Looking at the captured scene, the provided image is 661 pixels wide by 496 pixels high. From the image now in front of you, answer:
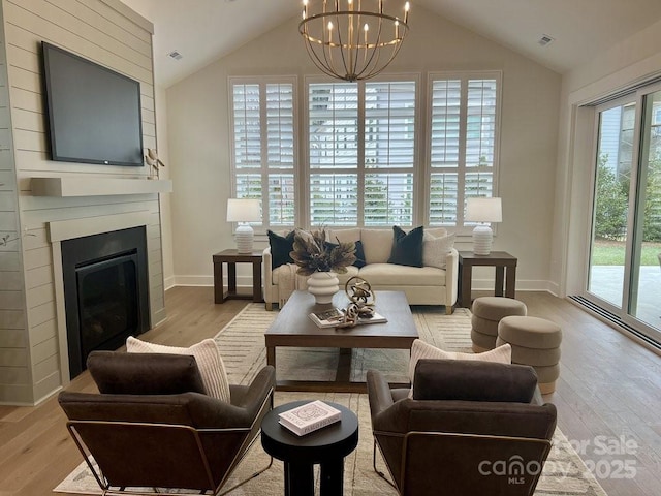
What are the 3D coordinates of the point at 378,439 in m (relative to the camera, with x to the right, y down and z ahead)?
(0.19, 0.74, 1.87)

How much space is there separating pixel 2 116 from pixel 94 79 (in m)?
0.97

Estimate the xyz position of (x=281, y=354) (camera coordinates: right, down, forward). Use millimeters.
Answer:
(-406, 885, 3980)

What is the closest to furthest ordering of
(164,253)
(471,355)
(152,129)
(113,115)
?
1. (471,355)
2. (113,115)
3. (152,129)
4. (164,253)

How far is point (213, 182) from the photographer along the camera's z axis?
6.48 m

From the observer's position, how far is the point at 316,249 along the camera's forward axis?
3.72m

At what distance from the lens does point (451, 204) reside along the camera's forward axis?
626 cm

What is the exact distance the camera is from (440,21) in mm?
6008

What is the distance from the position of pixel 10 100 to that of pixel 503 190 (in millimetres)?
5319

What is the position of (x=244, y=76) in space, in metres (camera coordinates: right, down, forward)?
(-1.13, -2.23, 6.27)

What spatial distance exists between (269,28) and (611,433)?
18.6 feet

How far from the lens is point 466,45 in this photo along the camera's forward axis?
6.03m

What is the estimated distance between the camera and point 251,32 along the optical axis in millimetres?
6008

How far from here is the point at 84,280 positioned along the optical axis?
12.2 feet

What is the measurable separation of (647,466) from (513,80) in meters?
4.86

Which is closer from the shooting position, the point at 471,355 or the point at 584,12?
the point at 471,355

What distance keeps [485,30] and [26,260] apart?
5396mm

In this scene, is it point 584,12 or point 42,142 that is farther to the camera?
point 584,12

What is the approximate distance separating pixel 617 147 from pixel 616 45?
103 cm

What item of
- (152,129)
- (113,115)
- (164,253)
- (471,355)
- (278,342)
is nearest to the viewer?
(471,355)

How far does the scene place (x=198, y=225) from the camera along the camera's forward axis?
259 inches

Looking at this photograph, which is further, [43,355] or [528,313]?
[528,313]

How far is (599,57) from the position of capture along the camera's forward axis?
4.93 meters
